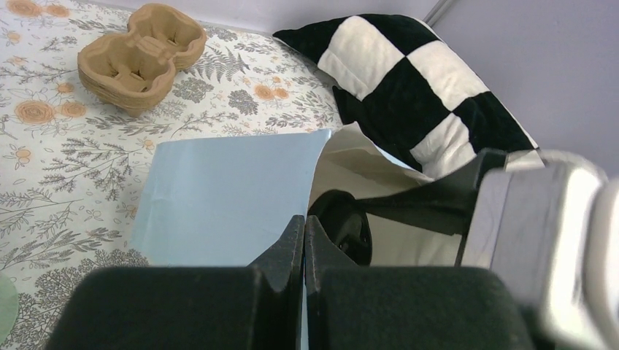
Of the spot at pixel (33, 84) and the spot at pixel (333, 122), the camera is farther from the spot at pixel (333, 122).
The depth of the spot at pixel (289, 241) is 4.2in.
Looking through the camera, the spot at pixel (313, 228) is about 4.8in away.
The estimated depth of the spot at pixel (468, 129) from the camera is 23.1in.
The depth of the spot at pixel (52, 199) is 14.5in.
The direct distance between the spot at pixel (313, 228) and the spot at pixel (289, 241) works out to 0.7in.
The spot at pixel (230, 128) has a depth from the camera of 21.5in.
